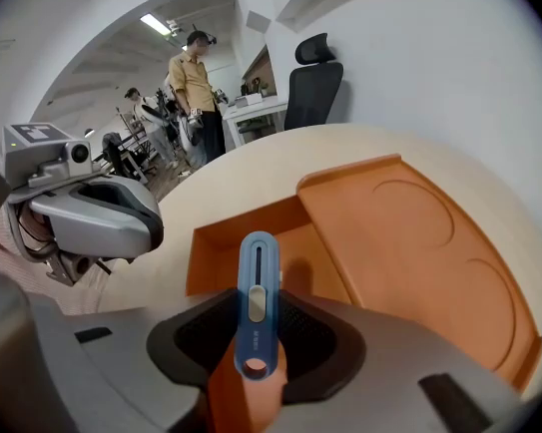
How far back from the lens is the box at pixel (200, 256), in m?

0.153 meters

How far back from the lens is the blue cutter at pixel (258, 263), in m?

0.106 meters

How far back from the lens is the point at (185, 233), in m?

0.251 meters

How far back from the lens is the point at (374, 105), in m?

0.556 meters

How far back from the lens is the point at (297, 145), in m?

0.410 meters

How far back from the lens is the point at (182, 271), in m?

0.197 meters

